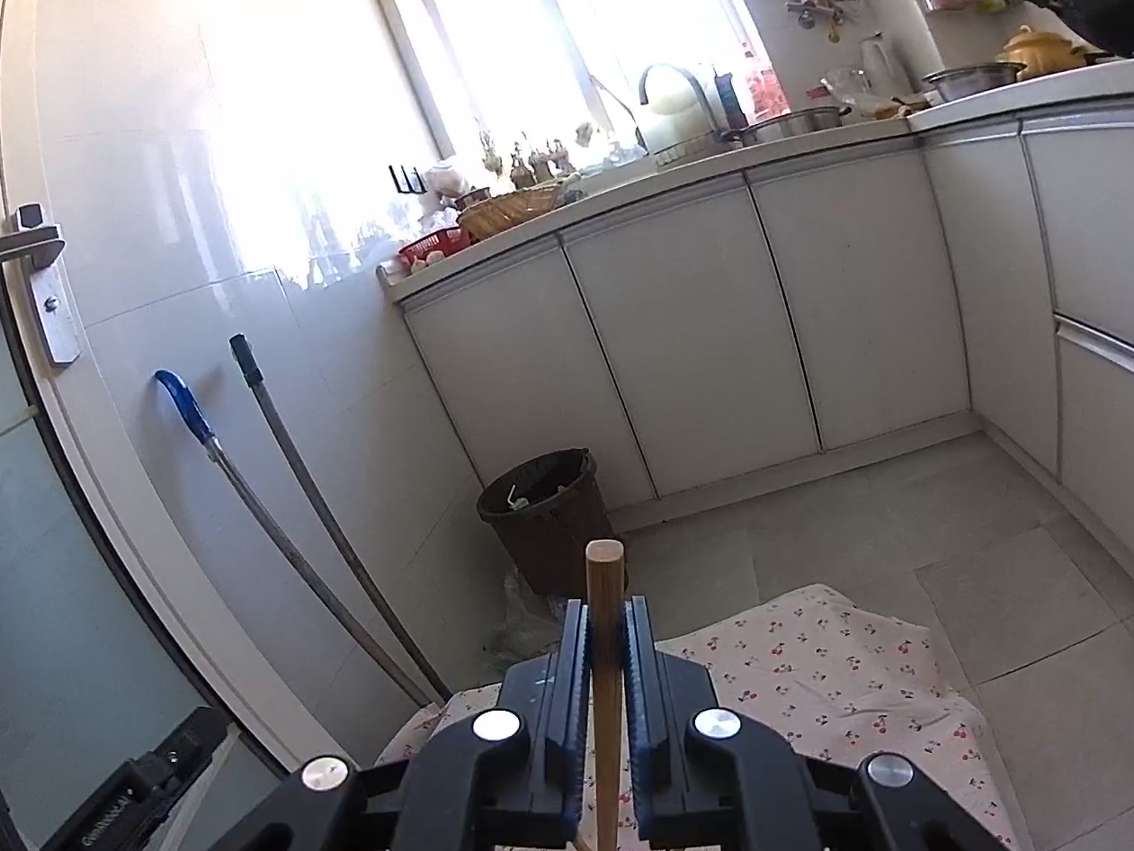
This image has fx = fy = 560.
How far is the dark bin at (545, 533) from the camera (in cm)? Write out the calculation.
True size ≈ 21.6 cm
Opposite edges: (512, 557), (600, 494)
Size in pixels = √((600 − 512)² + (557 − 494)²) = 108 px
Distance = focal length × true size ÷ size in pixels = 560 × 21.6 ÷ 108 = 112.0 cm
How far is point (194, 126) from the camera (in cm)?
58.8
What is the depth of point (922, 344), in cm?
106.5
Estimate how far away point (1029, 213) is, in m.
0.609
